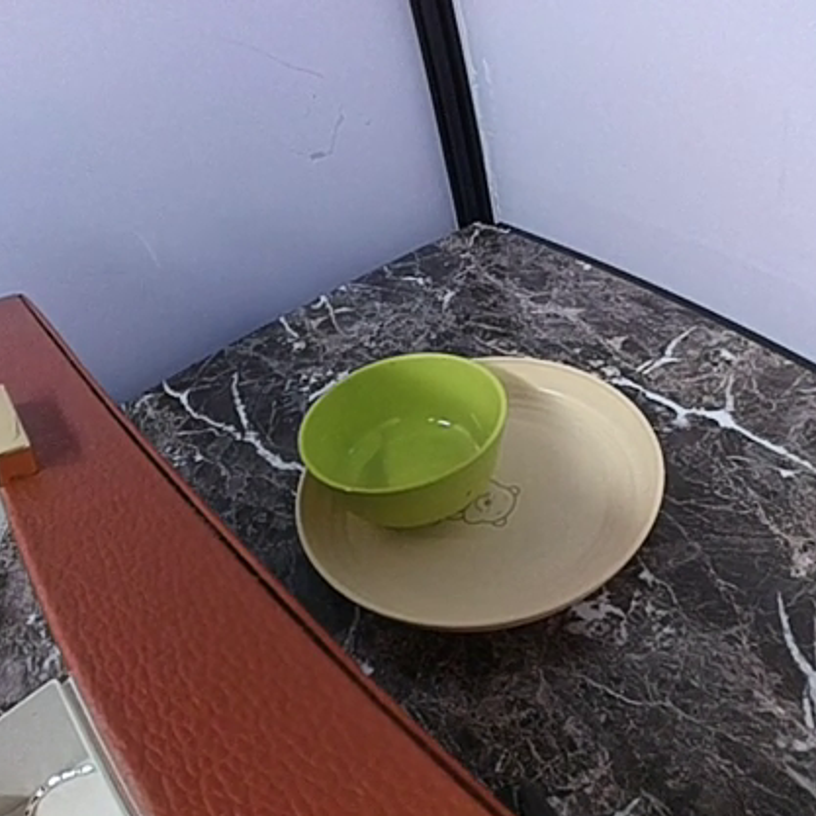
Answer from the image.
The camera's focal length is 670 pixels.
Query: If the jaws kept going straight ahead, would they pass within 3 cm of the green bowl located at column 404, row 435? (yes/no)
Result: No
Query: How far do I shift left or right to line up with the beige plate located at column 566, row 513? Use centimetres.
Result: right 9.2
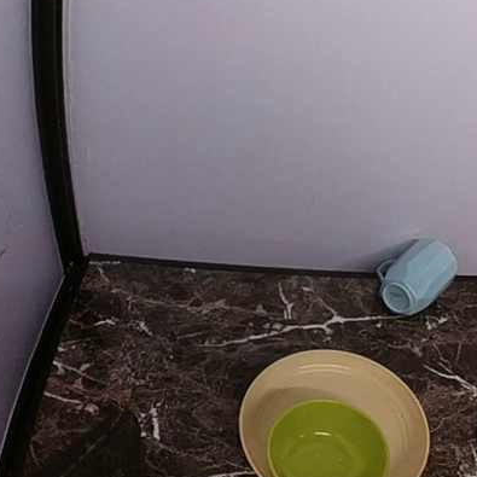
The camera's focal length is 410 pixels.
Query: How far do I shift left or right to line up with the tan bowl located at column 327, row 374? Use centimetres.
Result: right 2.5
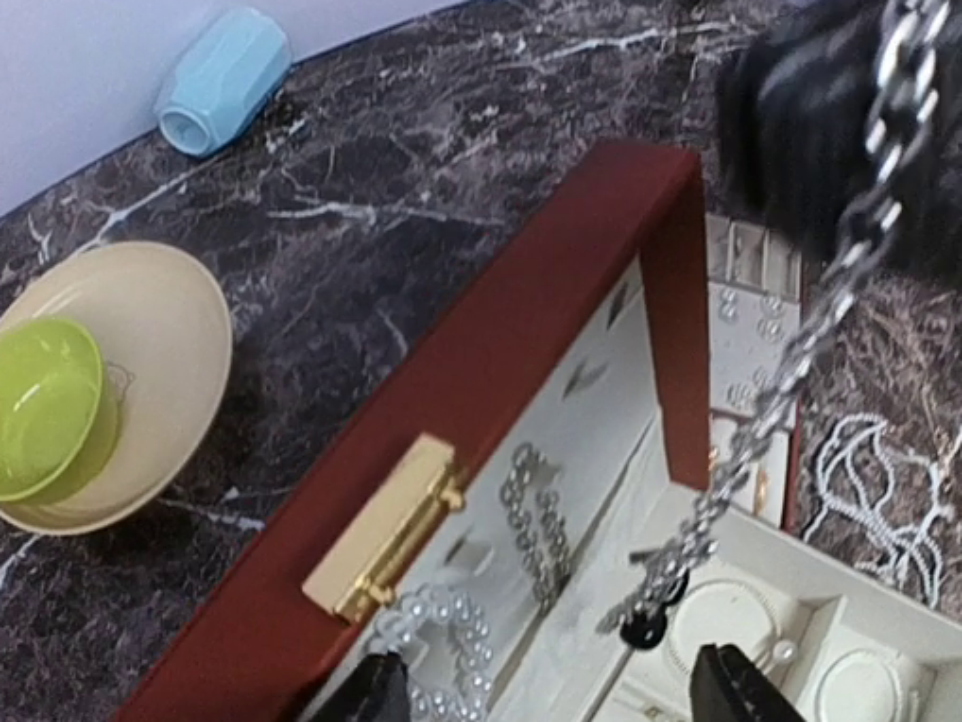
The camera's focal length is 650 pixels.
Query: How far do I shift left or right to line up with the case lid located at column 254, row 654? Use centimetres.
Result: left 4.6
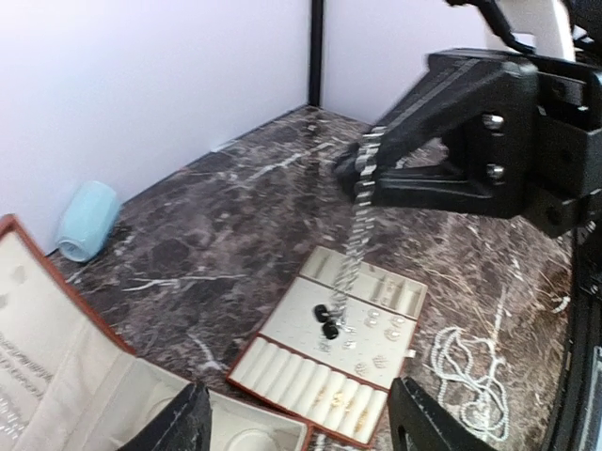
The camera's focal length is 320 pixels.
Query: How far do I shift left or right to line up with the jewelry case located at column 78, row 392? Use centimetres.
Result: left 18.8
